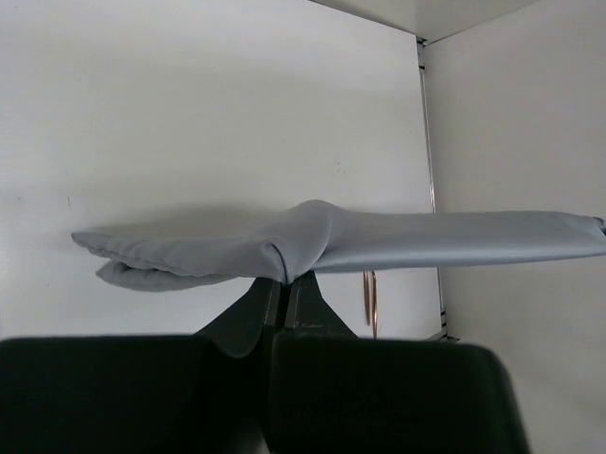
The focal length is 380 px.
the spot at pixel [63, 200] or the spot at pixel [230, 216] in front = spot at pixel [63, 200]
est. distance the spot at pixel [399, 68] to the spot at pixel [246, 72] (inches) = 15.8
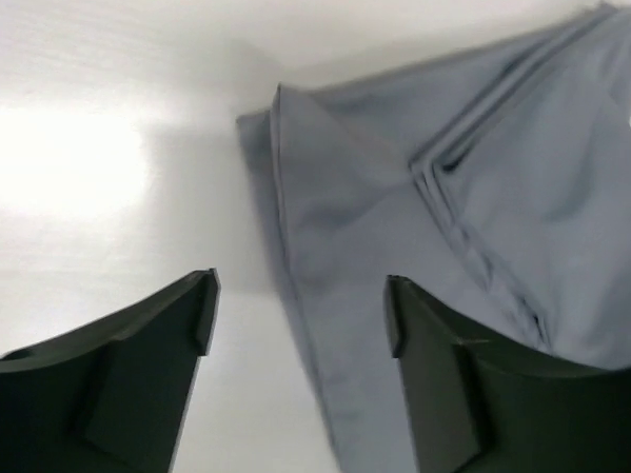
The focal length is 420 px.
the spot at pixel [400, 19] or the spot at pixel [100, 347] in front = spot at pixel [100, 347]
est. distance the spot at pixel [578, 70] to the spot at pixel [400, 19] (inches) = 5.2
